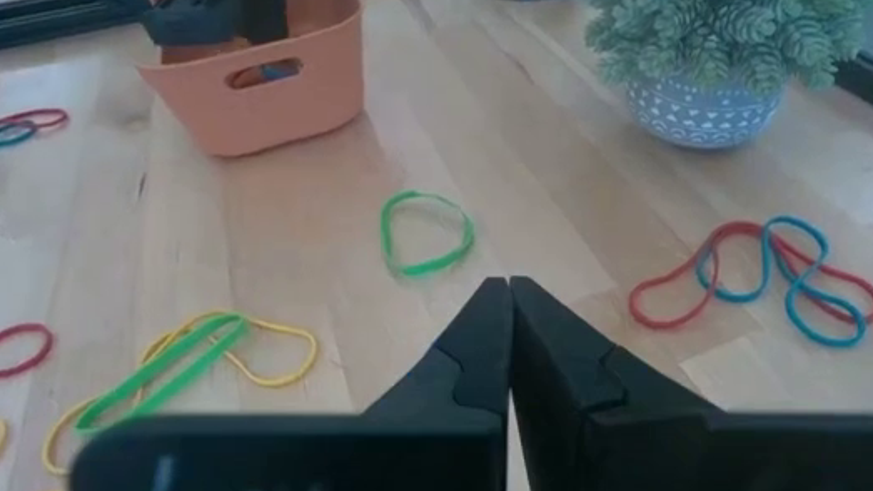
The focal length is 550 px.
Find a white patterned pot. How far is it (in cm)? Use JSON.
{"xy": [706, 119], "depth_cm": 31.5}
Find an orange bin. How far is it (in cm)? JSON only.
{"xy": [247, 112], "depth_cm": 34.0}
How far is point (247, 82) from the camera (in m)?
0.334
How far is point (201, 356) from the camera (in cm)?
25.6
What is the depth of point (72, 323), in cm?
28.0
